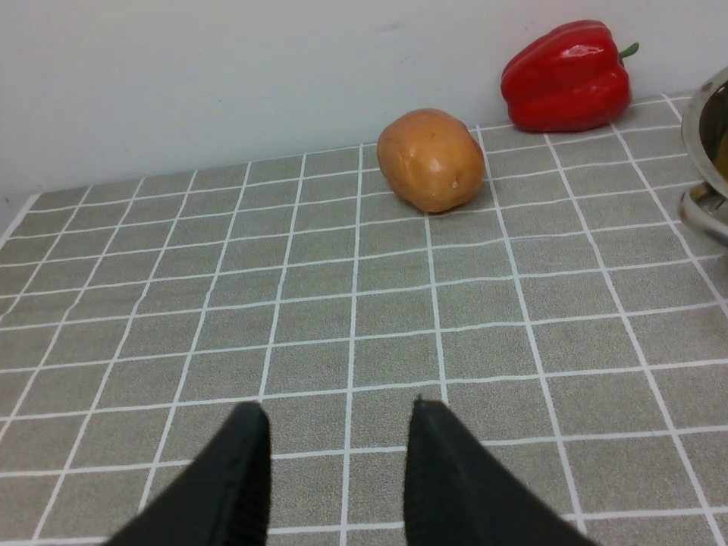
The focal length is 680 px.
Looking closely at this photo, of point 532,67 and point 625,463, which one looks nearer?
point 625,463

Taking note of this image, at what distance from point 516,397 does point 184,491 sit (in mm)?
225

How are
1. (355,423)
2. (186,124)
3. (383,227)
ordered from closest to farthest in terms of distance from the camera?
(355,423) → (383,227) → (186,124)

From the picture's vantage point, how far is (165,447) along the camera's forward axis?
0.292 meters

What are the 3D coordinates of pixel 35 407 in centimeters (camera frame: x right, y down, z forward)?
(-15.8, 6.5, 32.2)

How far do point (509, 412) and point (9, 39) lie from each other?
39.2cm

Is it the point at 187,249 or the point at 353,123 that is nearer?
the point at 187,249

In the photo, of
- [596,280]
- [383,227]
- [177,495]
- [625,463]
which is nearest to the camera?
[177,495]

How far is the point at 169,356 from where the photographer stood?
0.339 metres

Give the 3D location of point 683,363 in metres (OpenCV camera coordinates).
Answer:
(0.132, 0.038, 0.293)

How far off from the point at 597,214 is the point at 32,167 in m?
0.390

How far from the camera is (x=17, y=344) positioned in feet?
1.187

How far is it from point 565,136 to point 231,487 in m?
0.423

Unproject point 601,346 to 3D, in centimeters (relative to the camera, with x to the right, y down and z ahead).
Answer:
(10.4, 3.2, 30.7)

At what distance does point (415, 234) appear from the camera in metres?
0.395

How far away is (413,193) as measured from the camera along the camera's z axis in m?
0.395

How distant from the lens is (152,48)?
0.450 meters

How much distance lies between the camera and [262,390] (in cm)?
31.2

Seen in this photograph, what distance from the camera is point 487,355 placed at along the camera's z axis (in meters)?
0.311

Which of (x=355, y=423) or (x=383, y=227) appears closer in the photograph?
(x=355, y=423)

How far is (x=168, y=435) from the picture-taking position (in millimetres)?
298

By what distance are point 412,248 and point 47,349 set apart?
0.673ft

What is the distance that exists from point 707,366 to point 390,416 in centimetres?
13.1
